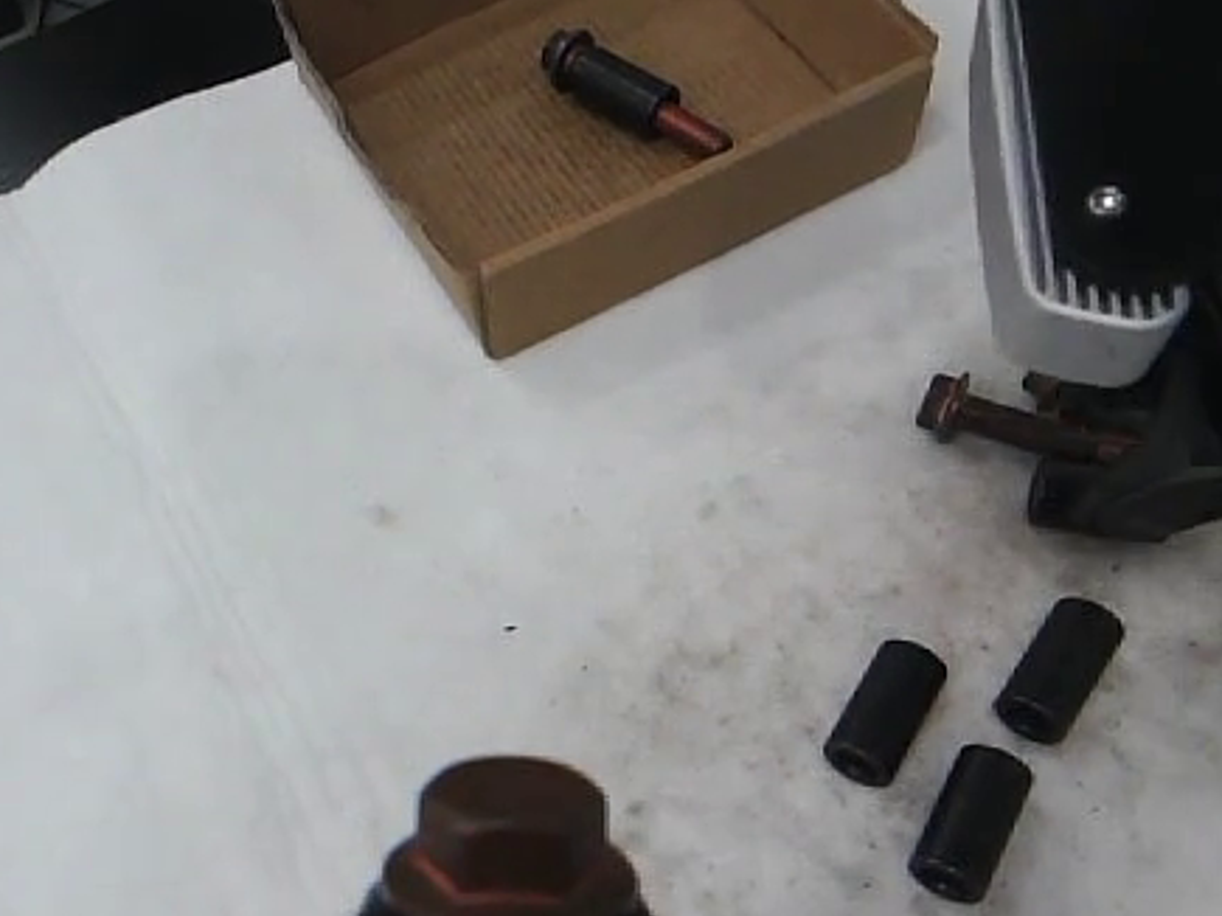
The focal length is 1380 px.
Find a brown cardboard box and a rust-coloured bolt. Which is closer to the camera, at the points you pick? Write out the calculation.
Brown cardboard box: pixel (495, 133), depth ≈ 46.7 cm
Rust-coloured bolt: pixel (509, 858), depth ≈ 10.4 cm
Comparison: 10.4 < 46.7
Closer: rust-coloured bolt
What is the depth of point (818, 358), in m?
0.408
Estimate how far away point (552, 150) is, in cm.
46.0
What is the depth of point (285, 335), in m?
0.436
